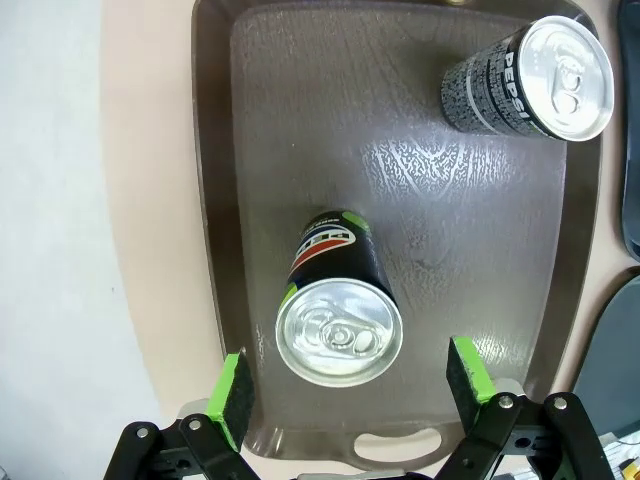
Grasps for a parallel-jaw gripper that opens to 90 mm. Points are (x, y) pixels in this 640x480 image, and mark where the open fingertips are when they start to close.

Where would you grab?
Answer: [[261, 303], [415, 299]]

